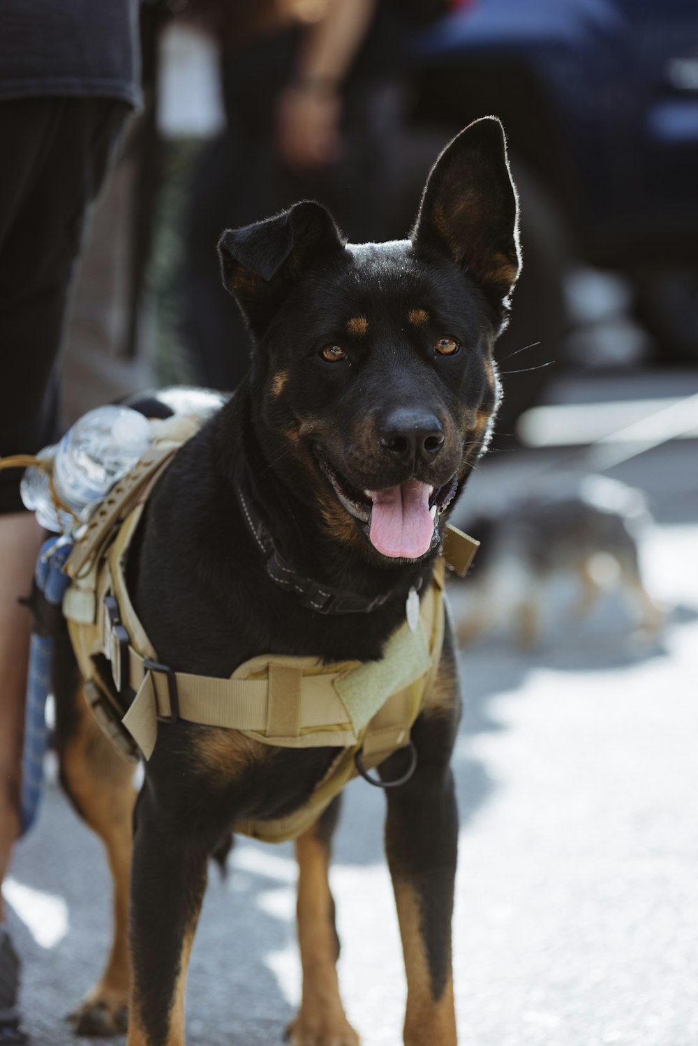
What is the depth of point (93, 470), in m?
2.854
